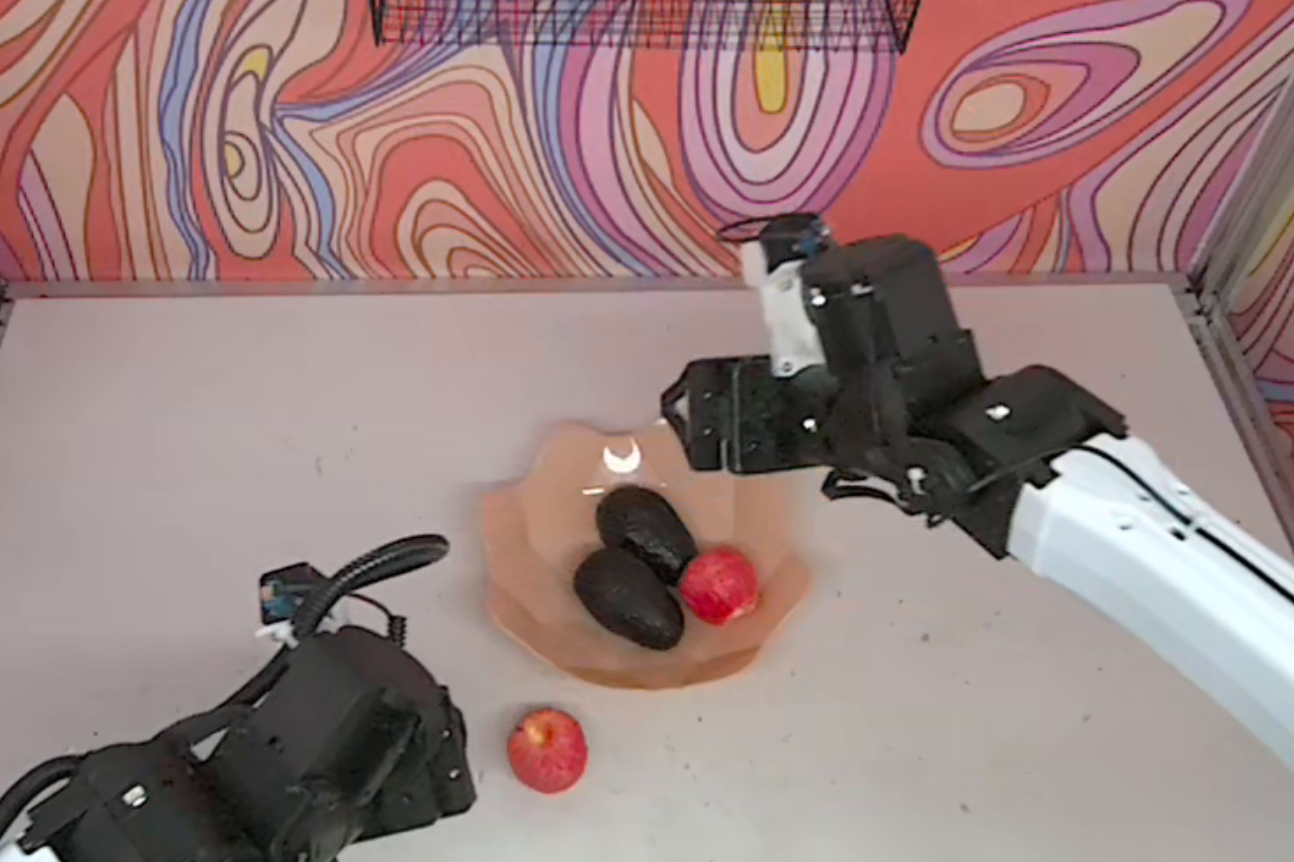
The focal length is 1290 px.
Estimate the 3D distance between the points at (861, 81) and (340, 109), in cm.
45.5
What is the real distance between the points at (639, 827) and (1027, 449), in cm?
46.0
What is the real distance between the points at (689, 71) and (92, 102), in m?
0.517
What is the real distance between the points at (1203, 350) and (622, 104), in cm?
60.3
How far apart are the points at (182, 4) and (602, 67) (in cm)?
35.2
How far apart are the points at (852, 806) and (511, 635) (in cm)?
27.0
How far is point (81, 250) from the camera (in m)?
1.240
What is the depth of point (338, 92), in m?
1.109
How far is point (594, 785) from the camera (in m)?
0.920
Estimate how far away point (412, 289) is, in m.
1.289
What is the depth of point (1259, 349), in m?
1.229
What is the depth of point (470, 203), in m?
1.213
